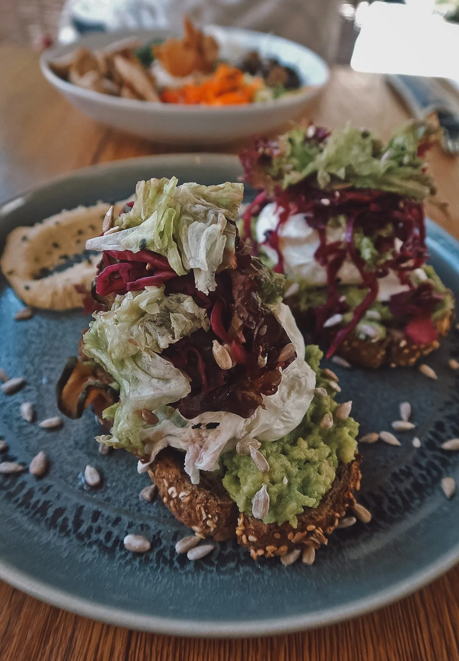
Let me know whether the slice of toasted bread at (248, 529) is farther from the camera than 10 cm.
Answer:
yes
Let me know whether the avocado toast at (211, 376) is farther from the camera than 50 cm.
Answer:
no
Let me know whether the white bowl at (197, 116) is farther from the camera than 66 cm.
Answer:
no
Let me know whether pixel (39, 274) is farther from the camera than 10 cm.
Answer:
yes
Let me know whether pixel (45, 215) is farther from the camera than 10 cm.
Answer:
yes
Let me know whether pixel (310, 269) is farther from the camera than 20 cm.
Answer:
yes
